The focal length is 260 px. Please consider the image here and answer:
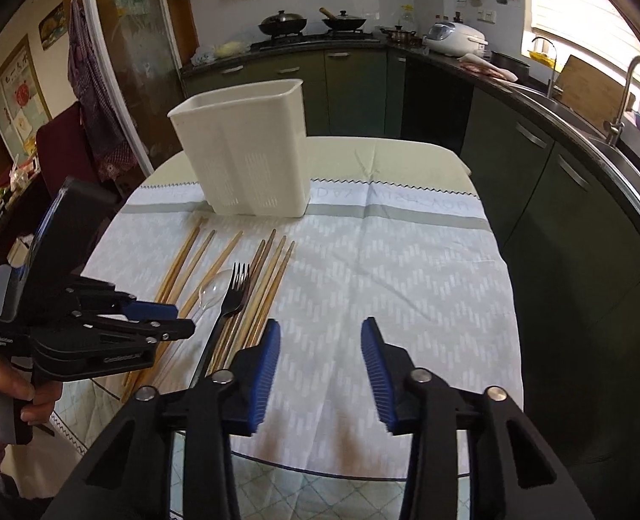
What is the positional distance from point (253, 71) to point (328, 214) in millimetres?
1487

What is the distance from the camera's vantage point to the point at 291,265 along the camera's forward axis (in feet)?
0.913

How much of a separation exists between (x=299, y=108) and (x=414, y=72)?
1246 millimetres

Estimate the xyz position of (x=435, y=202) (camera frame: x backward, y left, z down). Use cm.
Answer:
(-32.4, -15.6, -7.7)

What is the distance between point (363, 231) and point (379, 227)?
2.2cm

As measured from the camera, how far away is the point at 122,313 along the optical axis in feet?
0.543

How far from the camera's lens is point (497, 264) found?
25.7 cm

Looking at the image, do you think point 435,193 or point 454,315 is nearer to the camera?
point 454,315

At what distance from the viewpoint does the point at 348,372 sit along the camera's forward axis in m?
0.206

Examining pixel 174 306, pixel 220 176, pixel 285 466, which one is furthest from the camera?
pixel 220 176

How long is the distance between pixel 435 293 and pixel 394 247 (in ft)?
0.226

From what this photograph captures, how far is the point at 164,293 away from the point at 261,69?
61.23 inches

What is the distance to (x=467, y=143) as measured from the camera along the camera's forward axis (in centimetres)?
83.1

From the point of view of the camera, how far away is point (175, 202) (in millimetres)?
377

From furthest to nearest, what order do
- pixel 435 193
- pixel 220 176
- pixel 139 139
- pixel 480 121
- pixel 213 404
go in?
pixel 139 139 → pixel 480 121 → pixel 435 193 → pixel 220 176 → pixel 213 404

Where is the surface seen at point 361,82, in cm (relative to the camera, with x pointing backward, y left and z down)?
(-139.7, -26.9, -114.5)

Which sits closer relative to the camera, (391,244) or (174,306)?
(174,306)

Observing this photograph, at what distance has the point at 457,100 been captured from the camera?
0.795 m

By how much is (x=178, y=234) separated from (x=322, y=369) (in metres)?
0.265

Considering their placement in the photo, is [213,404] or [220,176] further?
[220,176]

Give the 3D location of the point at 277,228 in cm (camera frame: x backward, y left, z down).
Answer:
(-31.5, 5.2, -3.8)

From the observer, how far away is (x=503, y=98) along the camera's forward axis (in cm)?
54.9

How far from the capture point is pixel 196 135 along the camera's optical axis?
0.236 metres
